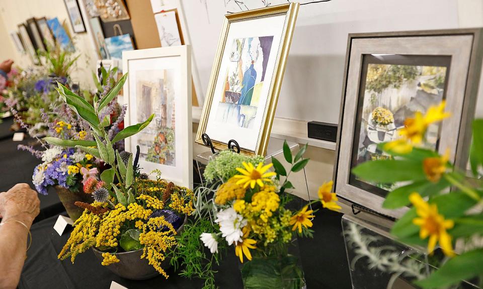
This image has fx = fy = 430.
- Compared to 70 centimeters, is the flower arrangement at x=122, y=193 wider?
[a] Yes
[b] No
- [b]
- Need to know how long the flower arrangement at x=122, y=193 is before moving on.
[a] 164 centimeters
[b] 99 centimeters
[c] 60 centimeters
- [c]
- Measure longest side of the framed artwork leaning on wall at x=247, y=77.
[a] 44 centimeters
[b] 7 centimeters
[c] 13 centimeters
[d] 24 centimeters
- [a]
